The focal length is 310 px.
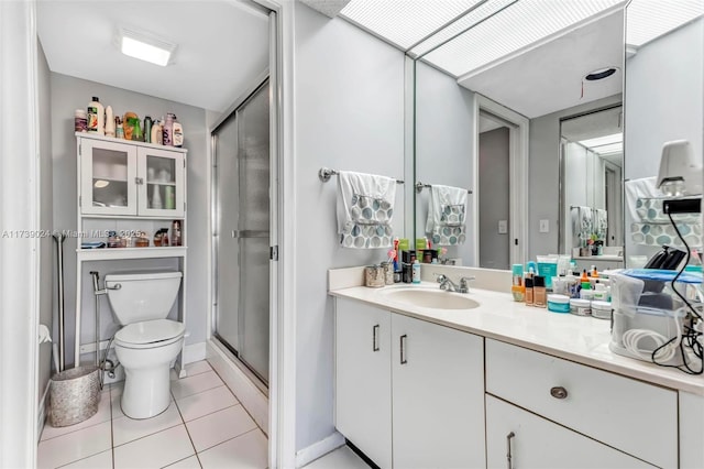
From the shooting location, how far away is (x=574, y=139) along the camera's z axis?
4.26 ft

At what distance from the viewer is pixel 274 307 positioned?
1404mm

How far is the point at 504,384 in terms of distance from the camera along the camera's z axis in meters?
0.88

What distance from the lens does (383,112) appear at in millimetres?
1769

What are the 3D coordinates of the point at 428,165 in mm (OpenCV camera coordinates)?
(457, -411, 1863)

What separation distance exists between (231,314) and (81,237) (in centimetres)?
109

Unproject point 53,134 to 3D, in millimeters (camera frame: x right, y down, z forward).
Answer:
(-1934, -645, 2020)

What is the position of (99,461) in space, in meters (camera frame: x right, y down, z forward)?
(-1.18, 1.06, 1.46)

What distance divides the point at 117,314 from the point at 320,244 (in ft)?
5.35

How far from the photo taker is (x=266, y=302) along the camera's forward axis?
1859mm

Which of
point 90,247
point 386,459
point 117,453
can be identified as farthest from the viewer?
point 90,247

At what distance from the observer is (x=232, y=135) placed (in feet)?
7.82

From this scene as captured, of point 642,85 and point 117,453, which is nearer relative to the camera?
point 642,85

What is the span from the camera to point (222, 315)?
8.30 ft

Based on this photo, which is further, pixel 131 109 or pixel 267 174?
pixel 131 109

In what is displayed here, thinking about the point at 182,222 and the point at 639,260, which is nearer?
the point at 639,260

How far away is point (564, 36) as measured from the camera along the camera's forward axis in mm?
1332

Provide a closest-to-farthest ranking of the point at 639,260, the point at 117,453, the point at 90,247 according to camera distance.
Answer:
the point at 639,260
the point at 117,453
the point at 90,247

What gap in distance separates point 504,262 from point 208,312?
2.30 meters

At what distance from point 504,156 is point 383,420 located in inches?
52.6

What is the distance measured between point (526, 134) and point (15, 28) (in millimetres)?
1834

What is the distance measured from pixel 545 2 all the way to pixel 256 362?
2377 mm

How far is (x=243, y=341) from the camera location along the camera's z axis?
215 cm
